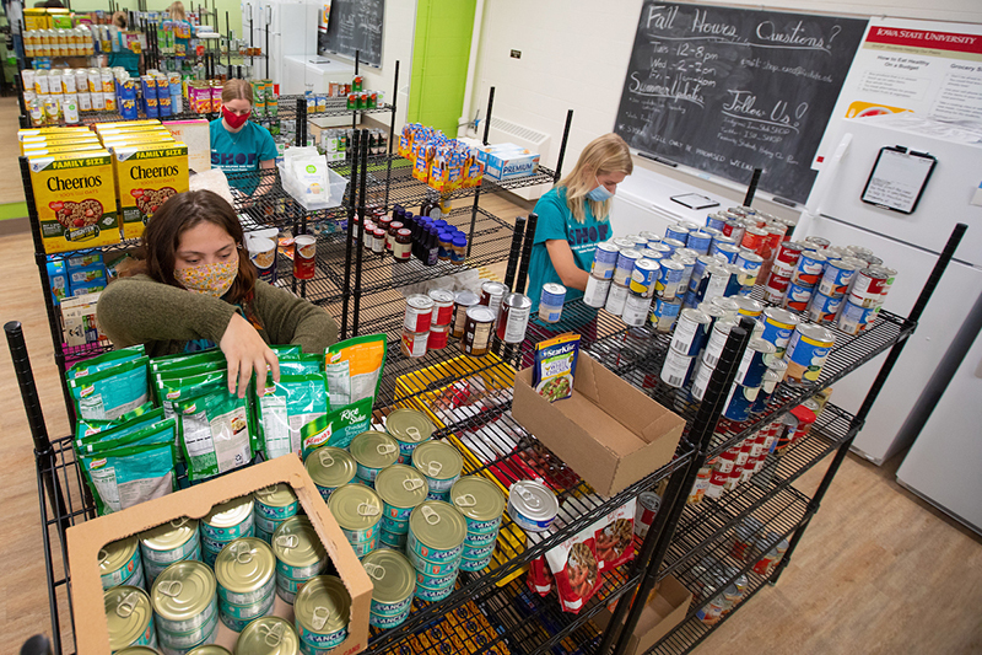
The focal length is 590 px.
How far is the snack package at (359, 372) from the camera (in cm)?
127.4
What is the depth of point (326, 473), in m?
1.152
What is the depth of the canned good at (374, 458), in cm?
122.4
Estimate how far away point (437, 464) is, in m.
1.249
